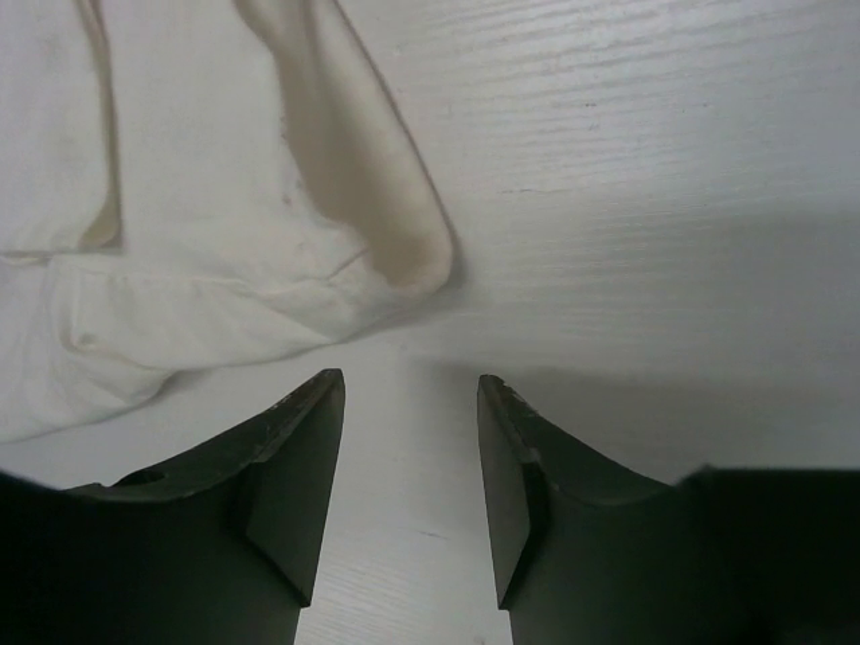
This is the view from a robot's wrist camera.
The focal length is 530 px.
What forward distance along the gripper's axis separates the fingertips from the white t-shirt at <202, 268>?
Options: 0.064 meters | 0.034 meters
0.064 meters
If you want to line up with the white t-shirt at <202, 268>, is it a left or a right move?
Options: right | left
left
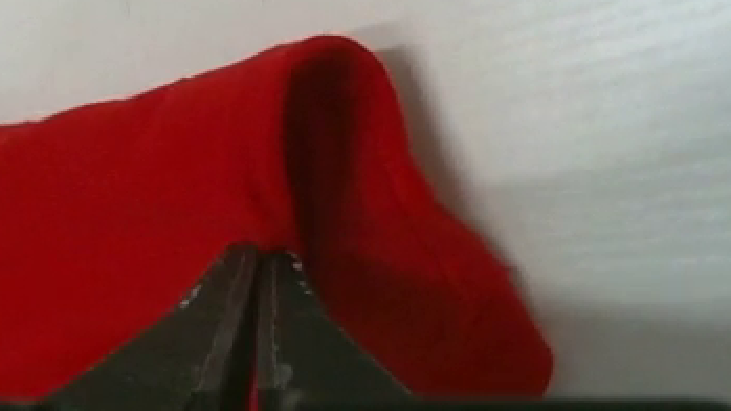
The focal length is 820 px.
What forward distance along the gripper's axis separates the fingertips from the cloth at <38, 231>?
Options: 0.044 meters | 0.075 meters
0.044 meters
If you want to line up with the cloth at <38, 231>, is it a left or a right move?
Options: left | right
left
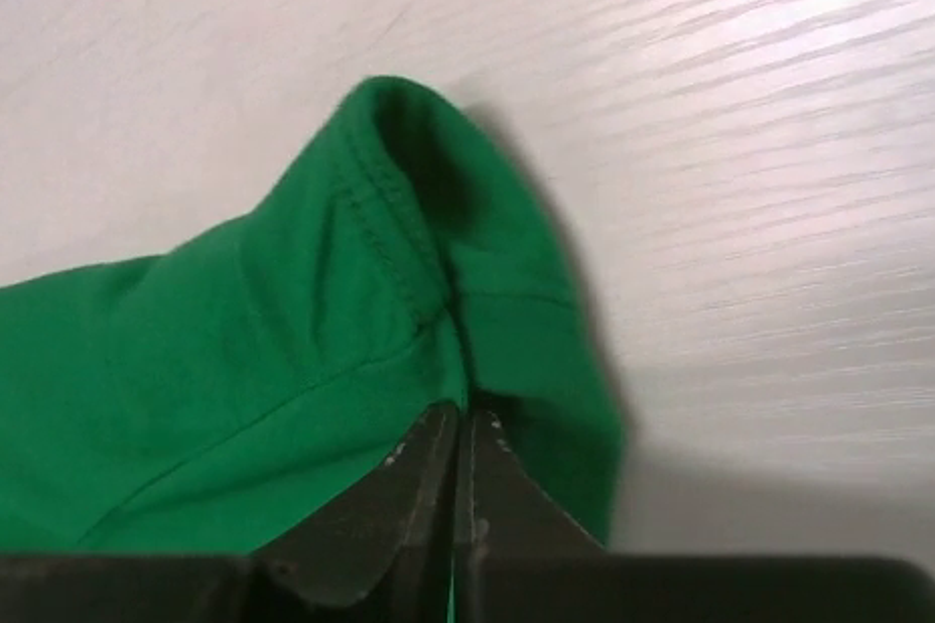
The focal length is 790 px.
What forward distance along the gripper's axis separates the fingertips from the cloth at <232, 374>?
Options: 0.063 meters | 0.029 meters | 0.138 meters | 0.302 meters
0.029 meters
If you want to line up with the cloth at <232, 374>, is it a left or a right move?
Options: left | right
left
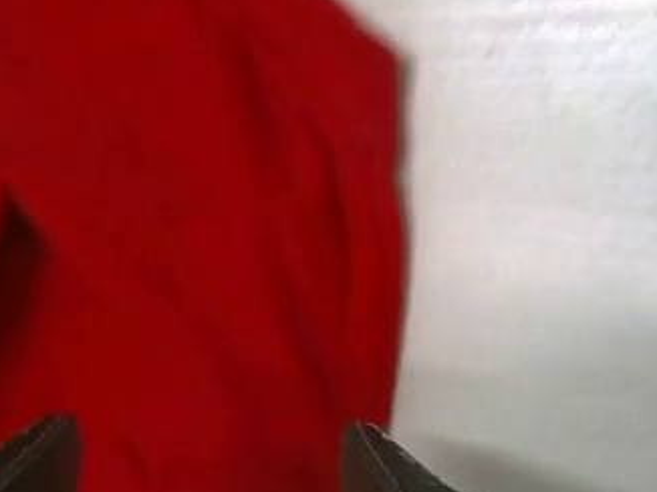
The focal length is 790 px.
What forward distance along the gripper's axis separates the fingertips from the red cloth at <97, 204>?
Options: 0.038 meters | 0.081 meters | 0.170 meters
0.081 meters
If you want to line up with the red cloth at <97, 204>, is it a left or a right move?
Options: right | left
left
